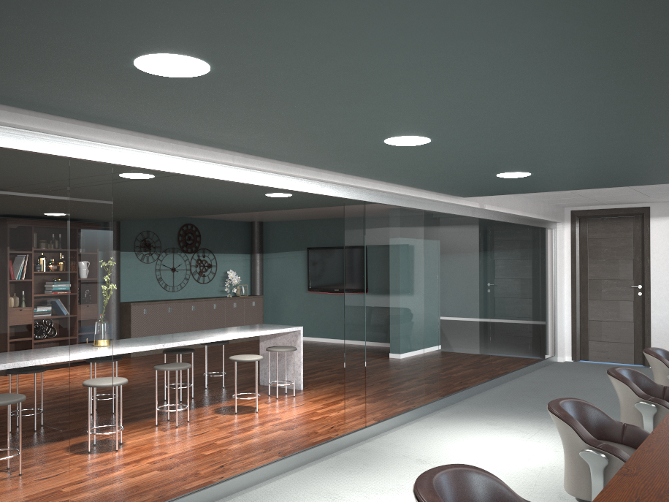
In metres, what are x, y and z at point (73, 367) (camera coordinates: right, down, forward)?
(-1.23, 0.55, 3.08)

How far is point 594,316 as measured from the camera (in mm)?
8978

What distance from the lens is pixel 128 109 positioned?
2777mm

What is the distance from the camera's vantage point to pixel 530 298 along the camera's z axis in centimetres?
826

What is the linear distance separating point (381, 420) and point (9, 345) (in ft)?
10.5

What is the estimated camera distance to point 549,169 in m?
4.51

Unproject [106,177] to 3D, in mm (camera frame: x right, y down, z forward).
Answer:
(-1129, -362, 3249)

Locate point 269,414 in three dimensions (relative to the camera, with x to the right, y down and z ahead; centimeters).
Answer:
(-59, 151, 596)

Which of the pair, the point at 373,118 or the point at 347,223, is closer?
the point at 373,118

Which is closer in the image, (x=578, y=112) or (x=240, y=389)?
(x=578, y=112)

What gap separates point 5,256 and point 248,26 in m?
1.68

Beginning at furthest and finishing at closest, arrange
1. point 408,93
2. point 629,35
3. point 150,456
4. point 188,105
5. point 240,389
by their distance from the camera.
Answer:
point 240,389, point 150,456, point 188,105, point 408,93, point 629,35

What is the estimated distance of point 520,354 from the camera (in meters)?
7.93

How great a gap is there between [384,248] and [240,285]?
22.7 feet

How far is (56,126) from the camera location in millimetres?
2929

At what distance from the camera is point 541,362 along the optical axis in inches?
336

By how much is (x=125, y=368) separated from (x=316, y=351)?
119 inches

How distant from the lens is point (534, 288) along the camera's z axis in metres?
8.38

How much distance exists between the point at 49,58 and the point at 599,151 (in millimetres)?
2994

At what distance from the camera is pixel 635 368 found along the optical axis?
8.44m

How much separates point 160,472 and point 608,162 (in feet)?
11.8

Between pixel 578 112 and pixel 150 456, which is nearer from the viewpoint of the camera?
pixel 578 112

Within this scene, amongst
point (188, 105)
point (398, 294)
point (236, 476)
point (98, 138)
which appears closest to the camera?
point (188, 105)
